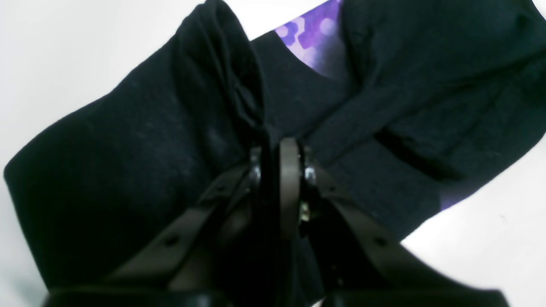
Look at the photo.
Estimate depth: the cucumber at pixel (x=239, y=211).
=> This image doesn't seem to have a cucumber in it.
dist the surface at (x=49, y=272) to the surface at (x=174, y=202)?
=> 8.7 cm
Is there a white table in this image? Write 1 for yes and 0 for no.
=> 1
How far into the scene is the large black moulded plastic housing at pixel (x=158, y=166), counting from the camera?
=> I can't see the large black moulded plastic housing here.
